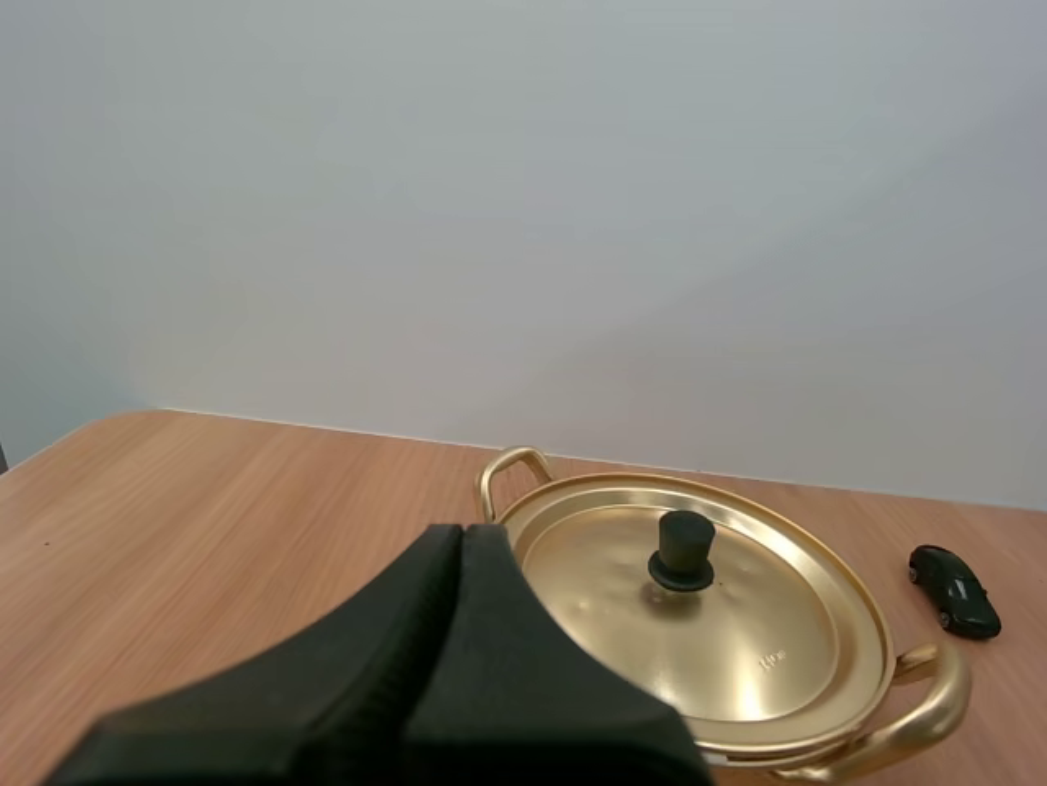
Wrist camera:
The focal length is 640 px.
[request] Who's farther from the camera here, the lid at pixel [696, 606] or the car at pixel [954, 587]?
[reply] car
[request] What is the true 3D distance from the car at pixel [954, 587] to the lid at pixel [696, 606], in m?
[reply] 0.221
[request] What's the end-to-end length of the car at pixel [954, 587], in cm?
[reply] 6.4
